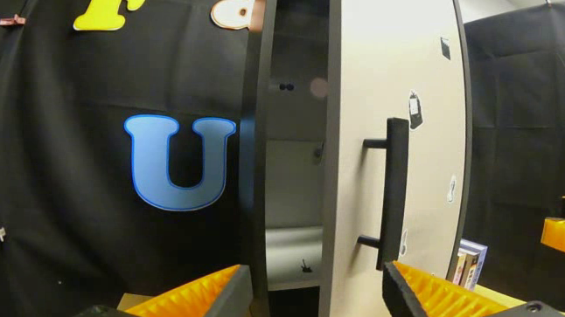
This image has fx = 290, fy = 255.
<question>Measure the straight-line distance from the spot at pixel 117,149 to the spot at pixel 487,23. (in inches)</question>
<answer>Approximately 62.4 in</answer>
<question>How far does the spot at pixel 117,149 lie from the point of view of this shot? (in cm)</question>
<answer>Approximately 69.6 cm</answer>
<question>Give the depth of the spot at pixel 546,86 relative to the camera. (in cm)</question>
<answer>Approximately 69.2 cm</answer>
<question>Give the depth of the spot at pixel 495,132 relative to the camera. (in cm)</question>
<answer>Approximately 91.7 cm</answer>
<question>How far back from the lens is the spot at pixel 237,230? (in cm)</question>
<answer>Approximately 82.4 cm</answer>
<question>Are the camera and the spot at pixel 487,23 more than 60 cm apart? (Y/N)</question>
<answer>Y</answer>
